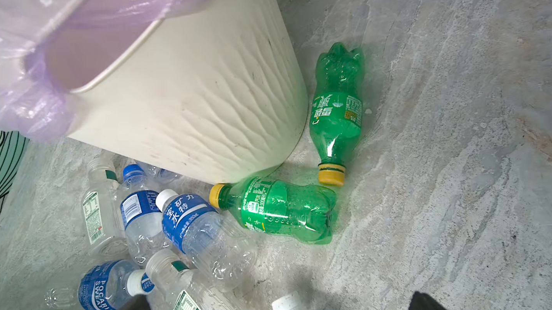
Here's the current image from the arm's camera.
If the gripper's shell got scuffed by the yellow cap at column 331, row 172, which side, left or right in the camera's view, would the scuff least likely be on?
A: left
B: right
A
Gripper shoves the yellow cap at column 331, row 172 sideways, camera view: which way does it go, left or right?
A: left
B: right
B
